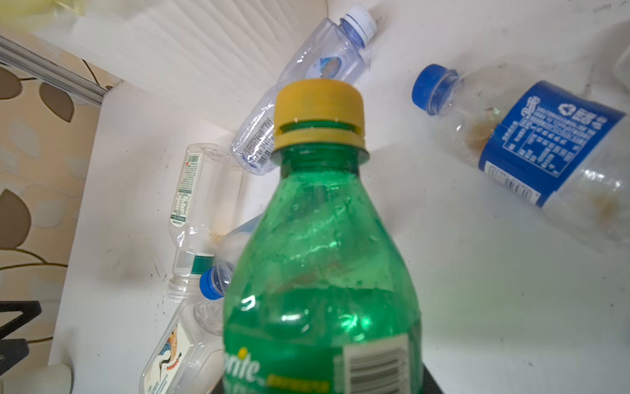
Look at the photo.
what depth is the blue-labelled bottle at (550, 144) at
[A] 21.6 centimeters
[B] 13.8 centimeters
[B]
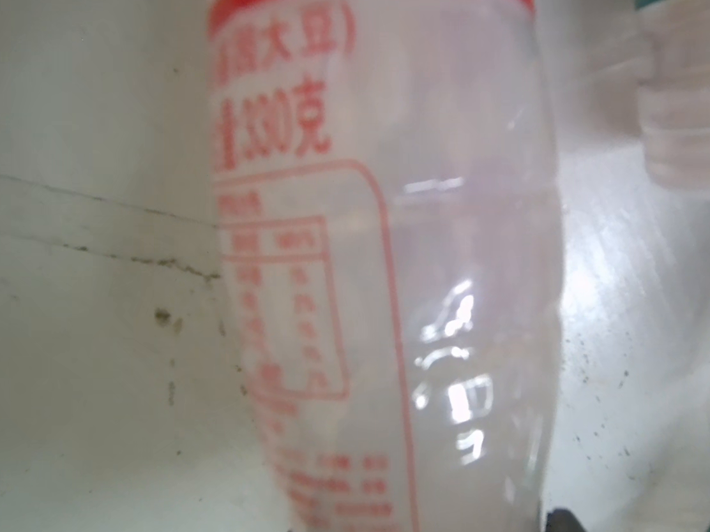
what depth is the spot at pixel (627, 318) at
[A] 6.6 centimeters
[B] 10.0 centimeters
[B]
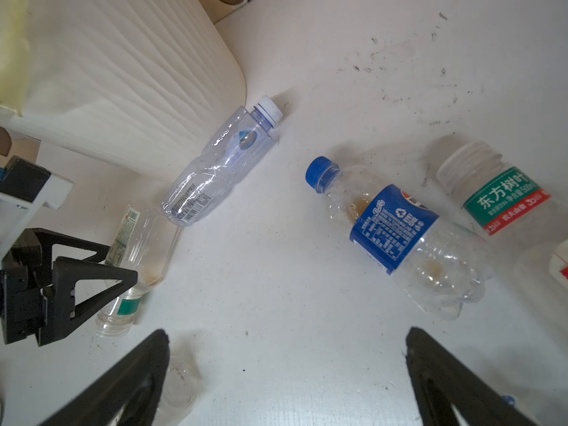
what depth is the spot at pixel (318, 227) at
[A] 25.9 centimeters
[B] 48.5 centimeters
[A]
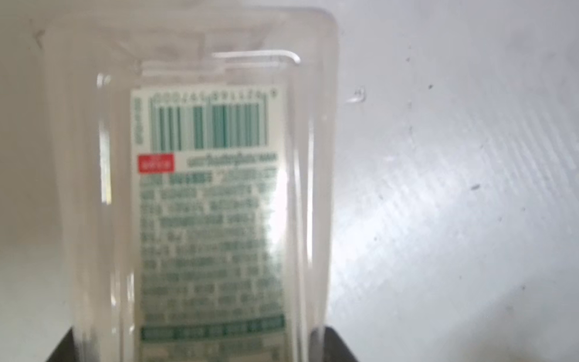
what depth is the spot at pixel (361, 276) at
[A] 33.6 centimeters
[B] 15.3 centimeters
[B]
